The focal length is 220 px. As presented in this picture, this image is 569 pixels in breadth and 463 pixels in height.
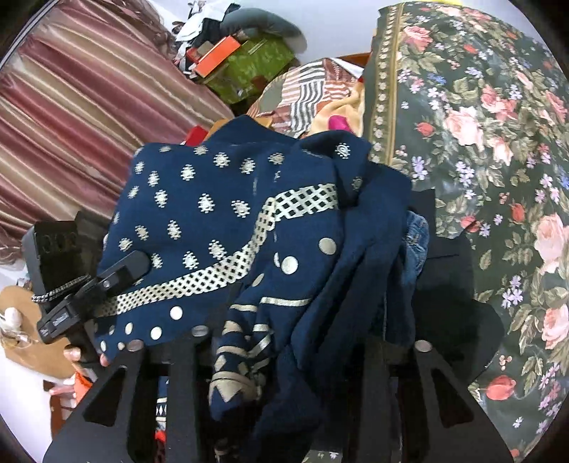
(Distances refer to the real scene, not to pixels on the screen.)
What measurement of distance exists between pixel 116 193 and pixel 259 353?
63.49 inches

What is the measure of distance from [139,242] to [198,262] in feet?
0.18

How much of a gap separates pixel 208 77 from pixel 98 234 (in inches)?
51.02

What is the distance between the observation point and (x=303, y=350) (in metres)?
0.08

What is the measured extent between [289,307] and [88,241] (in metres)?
1.71

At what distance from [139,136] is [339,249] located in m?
1.60

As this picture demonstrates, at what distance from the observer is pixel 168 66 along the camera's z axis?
1043mm

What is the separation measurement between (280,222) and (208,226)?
0.193 ft

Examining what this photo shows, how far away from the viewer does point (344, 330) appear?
79 mm

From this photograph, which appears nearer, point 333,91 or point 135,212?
point 135,212

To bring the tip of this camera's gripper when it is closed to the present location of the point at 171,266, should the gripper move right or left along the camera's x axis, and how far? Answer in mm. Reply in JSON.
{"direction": "left", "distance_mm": 76}

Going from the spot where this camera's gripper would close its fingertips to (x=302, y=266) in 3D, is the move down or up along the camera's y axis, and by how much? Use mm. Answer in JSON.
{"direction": "up", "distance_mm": 24}

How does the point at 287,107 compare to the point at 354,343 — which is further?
the point at 287,107

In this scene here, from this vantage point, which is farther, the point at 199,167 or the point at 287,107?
the point at 287,107

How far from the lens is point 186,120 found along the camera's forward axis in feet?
4.26

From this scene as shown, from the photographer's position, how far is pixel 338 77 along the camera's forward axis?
505 millimetres

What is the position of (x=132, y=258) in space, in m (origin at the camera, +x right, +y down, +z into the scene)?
(-0.112, 0.017, 0.143)

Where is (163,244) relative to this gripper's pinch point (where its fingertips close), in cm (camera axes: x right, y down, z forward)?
(-8.3, -3.0, 1.4)

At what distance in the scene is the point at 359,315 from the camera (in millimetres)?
82

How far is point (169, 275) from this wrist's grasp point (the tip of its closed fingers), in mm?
79

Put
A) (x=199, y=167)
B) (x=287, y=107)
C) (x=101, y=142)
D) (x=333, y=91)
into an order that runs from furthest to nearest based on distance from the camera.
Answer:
(x=101, y=142), (x=287, y=107), (x=333, y=91), (x=199, y=167)

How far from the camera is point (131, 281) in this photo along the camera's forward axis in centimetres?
14.4

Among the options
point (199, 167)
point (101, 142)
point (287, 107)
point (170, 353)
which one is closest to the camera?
point (170, 353)

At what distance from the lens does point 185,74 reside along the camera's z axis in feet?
3.60

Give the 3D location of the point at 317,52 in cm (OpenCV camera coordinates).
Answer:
(25.7, -117.0, 102.5)

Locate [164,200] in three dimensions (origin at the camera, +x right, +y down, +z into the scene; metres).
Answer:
(-0.080, -0.025, 0.140)

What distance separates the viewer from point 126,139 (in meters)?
1.11
